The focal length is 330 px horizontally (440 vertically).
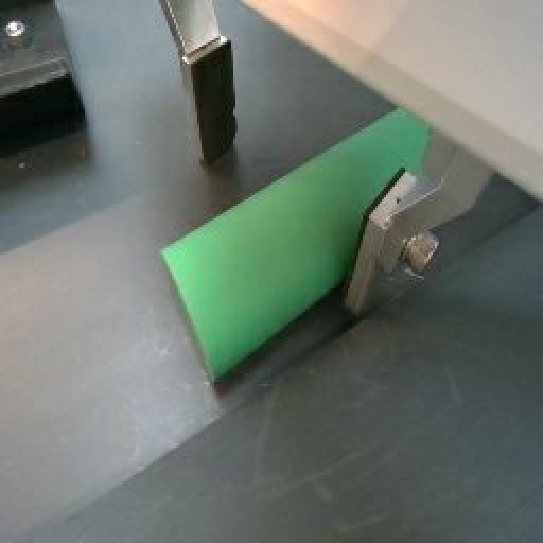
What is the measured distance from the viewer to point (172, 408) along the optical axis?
12.3 centimetres

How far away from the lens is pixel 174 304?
0.14m

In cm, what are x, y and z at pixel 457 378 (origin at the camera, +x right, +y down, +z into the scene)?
(5.4, 2.3, 9.3)

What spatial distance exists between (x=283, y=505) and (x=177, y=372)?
6.3 centimetres

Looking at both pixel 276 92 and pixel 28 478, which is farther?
pixel 276 92

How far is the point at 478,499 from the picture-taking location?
0.07 m

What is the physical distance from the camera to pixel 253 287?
11.3cm

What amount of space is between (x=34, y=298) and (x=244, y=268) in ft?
0.30

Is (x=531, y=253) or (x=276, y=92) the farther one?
(x=276, y=92)

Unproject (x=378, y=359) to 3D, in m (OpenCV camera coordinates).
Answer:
(0.037, 0.022, 0.108)

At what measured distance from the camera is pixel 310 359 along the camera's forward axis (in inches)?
4.75

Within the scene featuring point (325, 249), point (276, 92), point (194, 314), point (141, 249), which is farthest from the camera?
point (276, 92)

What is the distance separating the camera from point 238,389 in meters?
0.13

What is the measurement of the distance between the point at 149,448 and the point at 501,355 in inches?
4.55

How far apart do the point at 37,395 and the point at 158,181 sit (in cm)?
8.6

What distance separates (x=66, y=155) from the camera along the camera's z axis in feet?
0.54

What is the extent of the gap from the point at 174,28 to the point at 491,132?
5.03 inches

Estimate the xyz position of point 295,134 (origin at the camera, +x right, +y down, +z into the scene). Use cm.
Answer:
(1.7, -5.6, 18.2)

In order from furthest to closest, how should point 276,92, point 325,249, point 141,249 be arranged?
point 276,92
point 141,249
point 325,249

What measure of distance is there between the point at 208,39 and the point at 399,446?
0.463ft

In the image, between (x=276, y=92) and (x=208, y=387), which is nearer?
(x=208, y=387)

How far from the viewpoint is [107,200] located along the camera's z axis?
156mm

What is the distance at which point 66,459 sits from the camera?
4.49 inches
